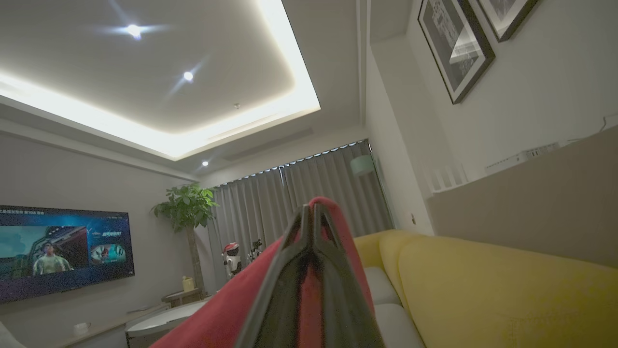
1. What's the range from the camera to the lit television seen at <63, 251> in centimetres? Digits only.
200
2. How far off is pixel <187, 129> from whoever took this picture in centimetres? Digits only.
313
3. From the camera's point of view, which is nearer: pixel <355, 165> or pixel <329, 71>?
pixel <329, 71>
